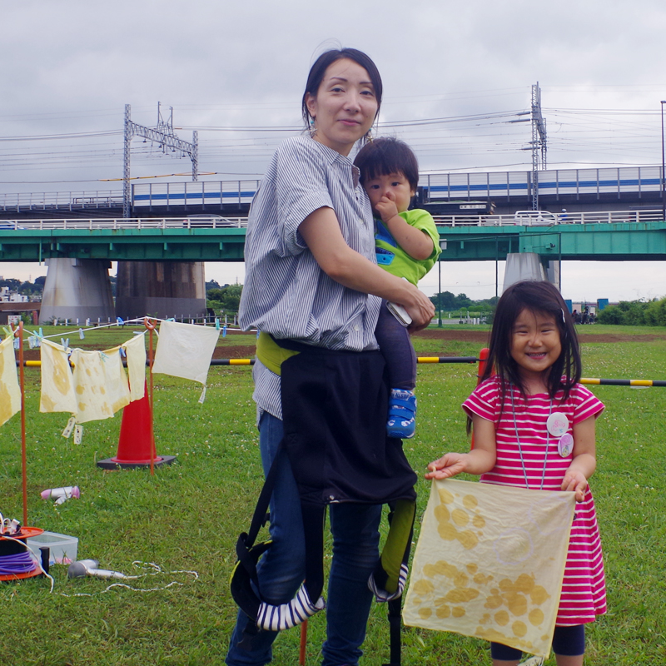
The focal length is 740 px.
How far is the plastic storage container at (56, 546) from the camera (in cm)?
413.3
